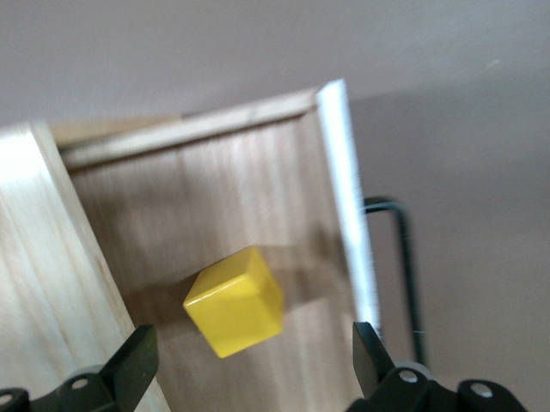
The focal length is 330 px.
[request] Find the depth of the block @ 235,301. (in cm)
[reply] Somewhere near 21 centimetres.
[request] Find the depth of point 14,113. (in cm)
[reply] Somewhere near 37 centimetres.
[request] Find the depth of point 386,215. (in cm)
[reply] Somewhere near 37 centimetres.
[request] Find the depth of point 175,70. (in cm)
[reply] Somewhere near 34 centimetres.
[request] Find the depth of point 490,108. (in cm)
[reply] Somewhere near 33 centimetres.
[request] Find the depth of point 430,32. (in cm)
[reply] Somewhere near 31 centimetres.
